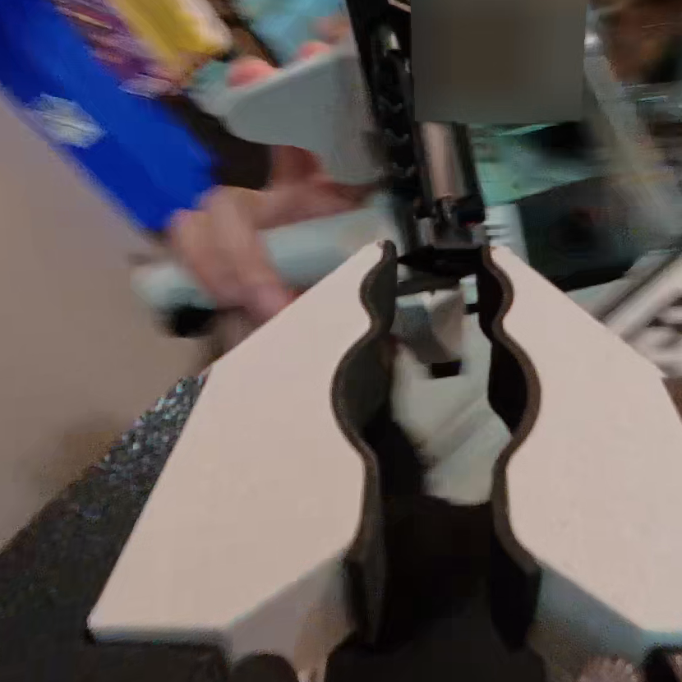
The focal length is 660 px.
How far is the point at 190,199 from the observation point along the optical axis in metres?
0.763

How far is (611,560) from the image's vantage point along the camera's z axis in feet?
0.222

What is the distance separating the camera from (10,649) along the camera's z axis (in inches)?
2.69

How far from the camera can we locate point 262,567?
73mm

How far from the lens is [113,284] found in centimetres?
50.1

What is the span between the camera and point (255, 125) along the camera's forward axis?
211mm

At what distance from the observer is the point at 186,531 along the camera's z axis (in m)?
0.077

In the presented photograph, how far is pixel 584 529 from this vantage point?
7.1 cm

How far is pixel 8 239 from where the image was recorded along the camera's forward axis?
0.408 m
